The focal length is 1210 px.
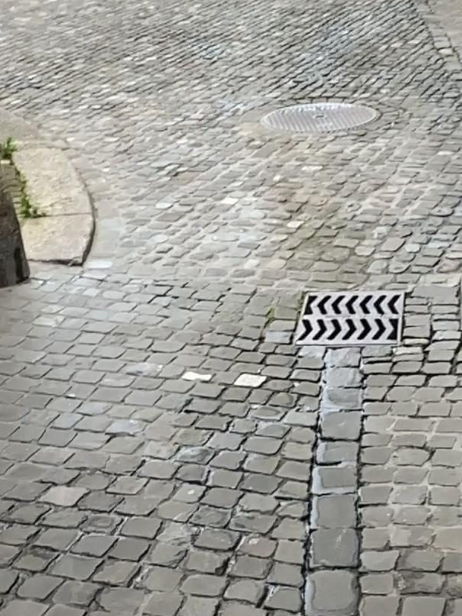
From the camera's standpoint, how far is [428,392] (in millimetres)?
3693

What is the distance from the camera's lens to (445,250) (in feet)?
16.1

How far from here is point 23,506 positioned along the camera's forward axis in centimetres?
318

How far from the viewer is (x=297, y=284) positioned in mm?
4670

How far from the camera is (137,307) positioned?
451cm

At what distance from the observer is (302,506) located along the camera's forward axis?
3113 mm
